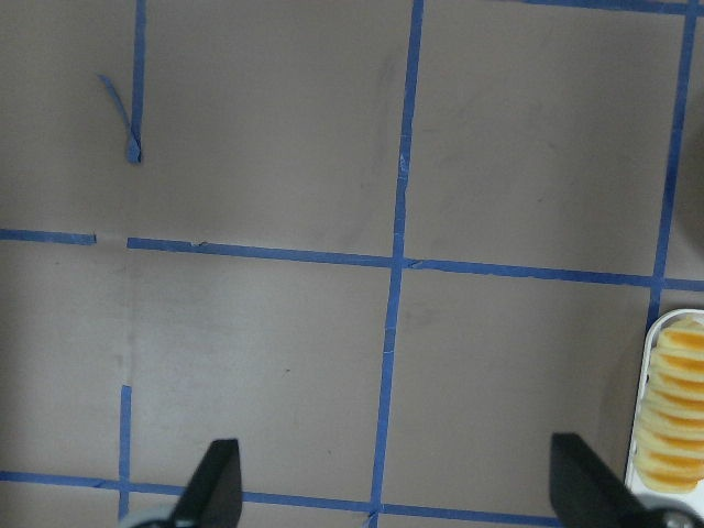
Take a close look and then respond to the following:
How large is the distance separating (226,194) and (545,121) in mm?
292

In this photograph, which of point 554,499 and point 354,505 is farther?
point 354,505

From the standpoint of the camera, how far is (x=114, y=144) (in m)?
0.46

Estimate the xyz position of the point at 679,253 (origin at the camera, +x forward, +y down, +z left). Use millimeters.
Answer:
(461, -10, -294)

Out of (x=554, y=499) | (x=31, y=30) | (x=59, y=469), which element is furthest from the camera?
(x=59, y=469)

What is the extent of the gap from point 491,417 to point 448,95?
0.30m

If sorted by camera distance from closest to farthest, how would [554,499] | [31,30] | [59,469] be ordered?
[554,499] < [31,30] < [59,469]

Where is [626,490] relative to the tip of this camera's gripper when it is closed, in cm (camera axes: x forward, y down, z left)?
(-4.6, -0.7, -4.9)

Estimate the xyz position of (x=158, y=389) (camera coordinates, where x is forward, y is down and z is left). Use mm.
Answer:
(487, 120, 186)

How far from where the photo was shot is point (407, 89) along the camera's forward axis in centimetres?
45.1

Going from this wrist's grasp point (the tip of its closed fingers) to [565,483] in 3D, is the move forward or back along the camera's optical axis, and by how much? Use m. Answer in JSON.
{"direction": "back", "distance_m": 0.026}

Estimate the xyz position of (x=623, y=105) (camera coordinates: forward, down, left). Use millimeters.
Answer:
(448, -140, -236)

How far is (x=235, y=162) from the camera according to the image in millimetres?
461

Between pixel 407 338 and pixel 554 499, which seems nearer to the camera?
pixel 554 499

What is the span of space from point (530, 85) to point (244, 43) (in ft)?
0.83

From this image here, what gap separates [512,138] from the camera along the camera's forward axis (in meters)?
0.45

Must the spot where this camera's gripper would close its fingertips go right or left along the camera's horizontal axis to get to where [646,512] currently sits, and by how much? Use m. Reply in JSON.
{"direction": "right", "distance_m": 0.051}

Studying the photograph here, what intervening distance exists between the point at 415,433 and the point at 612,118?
338 millimetres

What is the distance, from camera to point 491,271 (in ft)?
1.53

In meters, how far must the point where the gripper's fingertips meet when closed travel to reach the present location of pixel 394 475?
0.36

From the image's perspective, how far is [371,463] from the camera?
0.49m

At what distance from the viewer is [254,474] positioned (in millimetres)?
495

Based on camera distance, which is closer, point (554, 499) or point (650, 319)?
point (554, 499)

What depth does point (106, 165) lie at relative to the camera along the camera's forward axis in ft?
1.52

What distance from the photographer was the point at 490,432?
0.48 metres

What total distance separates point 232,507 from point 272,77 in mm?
393

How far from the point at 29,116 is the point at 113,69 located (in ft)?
0.29
